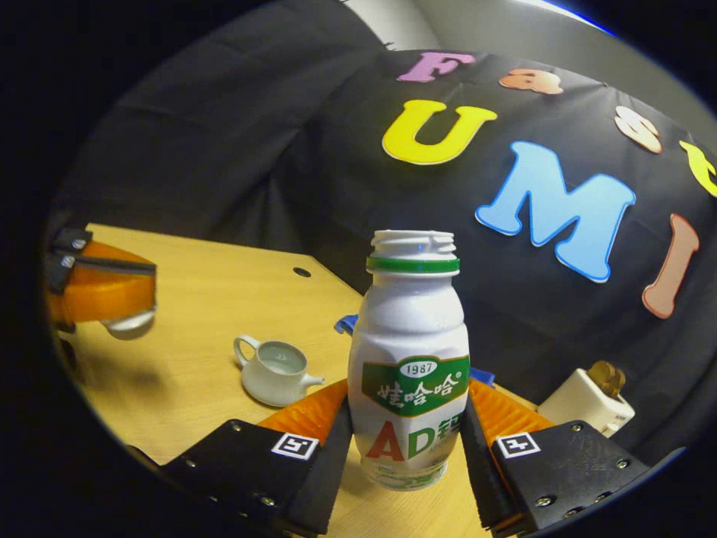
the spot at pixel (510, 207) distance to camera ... 44.8 centimeters
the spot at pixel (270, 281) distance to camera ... 61.1 centimeters
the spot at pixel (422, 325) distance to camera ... 8.3 centimeters
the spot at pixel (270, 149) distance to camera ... 73.1 centimeters
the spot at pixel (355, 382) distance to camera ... 9.4 centimeters
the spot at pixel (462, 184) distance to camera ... 52.1 centimeters
